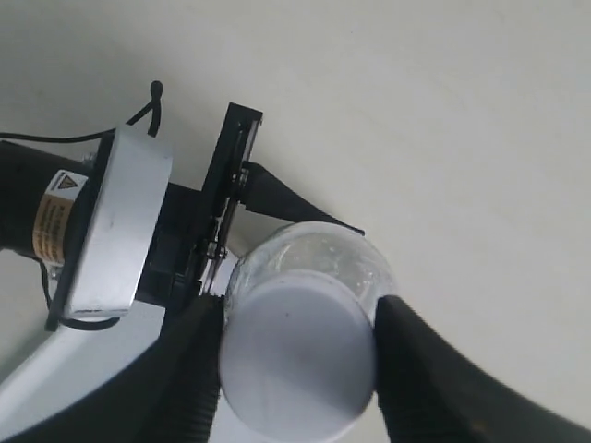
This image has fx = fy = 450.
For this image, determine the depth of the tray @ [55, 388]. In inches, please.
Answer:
Roughly 13.9 in.
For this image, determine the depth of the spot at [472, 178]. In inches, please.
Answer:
Roughly 13.5 in.
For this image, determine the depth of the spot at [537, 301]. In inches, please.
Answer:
Roughly 12.9 in.
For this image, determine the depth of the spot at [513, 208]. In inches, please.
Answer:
Roughly 13.3 in.
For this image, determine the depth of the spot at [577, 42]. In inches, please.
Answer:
Roughly 13.6 in.
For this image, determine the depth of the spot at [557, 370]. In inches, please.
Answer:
Roughly 12.7 in.
